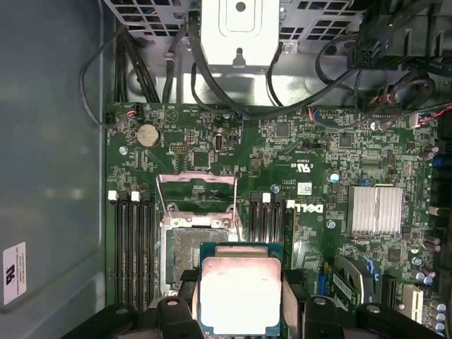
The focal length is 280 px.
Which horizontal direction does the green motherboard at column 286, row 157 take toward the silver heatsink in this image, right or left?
right
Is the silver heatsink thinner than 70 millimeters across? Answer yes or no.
yes
